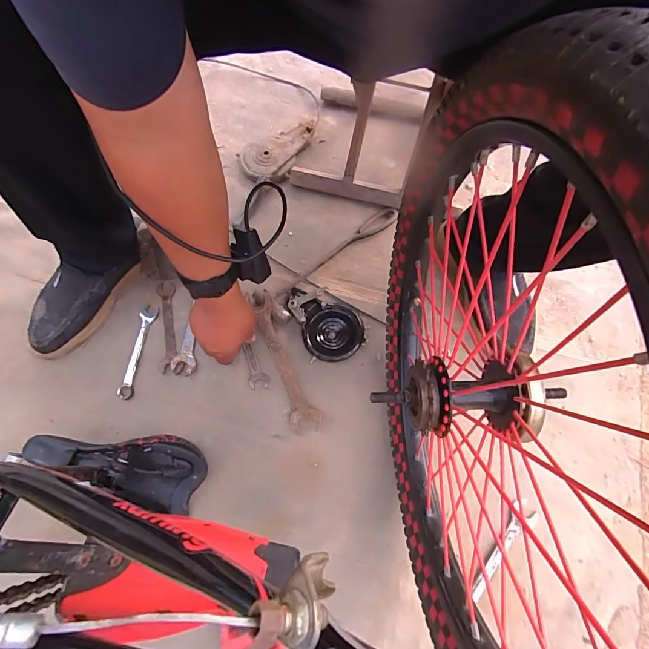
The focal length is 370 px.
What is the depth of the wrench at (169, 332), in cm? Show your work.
Opposite edges: (163, 280), (166, 373)
Physical size parallel to the image plane ~ 15.2 cm
Apparent size = sqrt((166 - 163)**2 + (373 - 280)**2) = 93 px
Depth = focal length * physical size / apparent size = 370 * 15.2 / 93 = 60.5 cm
